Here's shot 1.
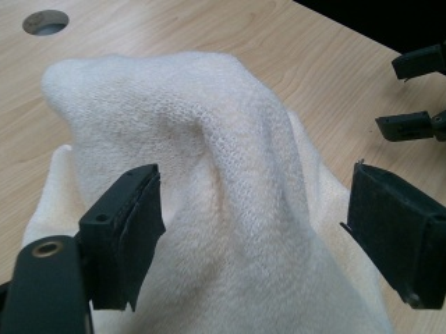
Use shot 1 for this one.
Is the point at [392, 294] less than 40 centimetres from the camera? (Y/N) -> Y
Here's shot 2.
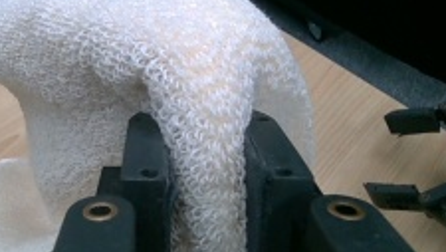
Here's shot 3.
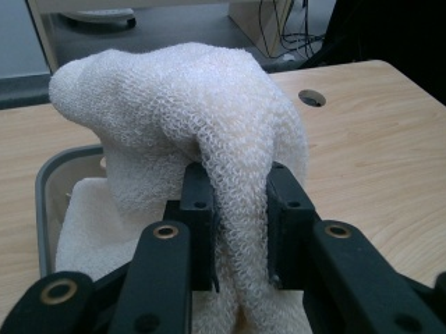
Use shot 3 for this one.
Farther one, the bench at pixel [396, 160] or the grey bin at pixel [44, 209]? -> the bench
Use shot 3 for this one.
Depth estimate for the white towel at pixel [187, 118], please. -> about 9.1 centimetres
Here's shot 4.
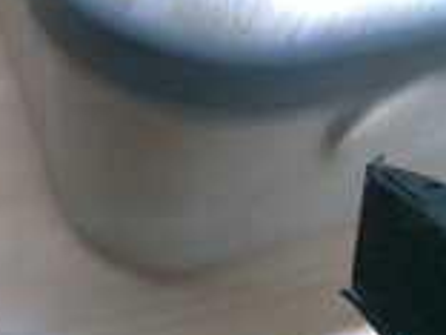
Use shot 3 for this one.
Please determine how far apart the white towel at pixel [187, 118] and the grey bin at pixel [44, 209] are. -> about 20.7 centimetres
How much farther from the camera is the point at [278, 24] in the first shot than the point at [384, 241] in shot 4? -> 26.3 centimetres
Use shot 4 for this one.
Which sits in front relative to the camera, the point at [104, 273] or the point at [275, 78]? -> the point at [275, 78]
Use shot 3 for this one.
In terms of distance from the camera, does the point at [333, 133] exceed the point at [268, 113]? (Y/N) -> Y
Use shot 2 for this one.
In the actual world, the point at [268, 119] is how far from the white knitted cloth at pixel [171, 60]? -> about 2.7 centimetres
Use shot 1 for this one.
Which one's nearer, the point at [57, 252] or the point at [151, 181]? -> the point at [57, 252]
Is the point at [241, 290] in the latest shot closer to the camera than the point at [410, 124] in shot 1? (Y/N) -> Y
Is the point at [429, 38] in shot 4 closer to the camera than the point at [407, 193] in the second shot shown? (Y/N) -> Y
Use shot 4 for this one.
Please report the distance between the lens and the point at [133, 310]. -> about 16.5 centimetres
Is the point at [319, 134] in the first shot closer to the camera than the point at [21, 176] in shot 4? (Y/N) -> N
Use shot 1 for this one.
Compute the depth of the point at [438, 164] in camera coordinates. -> about 26.5 centimetres
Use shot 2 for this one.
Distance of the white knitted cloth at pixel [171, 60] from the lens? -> about 9.1 centimetres
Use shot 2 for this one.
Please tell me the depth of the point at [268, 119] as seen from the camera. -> about 10.2 centimetres
